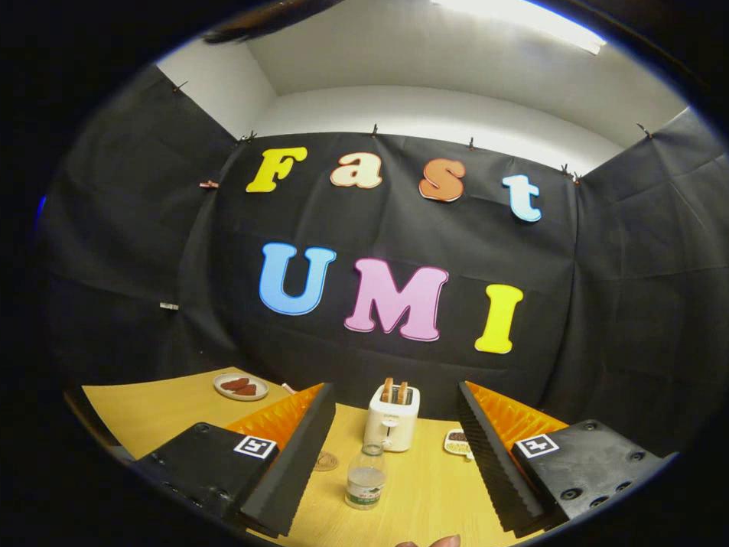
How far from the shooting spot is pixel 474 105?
48.25 inches

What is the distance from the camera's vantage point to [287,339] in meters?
0.938

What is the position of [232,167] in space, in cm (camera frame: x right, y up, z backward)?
(-82.0, 72.9, -124.3)

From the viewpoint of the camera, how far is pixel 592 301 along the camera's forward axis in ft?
2.276

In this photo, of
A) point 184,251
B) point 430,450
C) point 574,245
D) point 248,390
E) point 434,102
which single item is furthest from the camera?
point 434,102

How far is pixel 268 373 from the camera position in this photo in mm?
937

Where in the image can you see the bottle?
[366,476]

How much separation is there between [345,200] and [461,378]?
0.949 meters

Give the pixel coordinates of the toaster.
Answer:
(394, 418)

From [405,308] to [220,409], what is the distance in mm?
750

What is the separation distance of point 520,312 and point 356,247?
2.304ft

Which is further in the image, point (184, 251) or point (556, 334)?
point (184, 251)

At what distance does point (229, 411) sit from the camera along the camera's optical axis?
555 mm

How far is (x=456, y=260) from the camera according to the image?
901mm

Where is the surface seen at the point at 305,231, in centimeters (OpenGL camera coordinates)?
(-25.4, 20.5, -103.8)

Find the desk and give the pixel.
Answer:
(431, 495)

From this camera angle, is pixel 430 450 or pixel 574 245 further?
pixel 574 245

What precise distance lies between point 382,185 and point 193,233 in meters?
1.016

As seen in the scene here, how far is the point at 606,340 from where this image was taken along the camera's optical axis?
22.30 inches

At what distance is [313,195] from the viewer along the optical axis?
42.60 inches
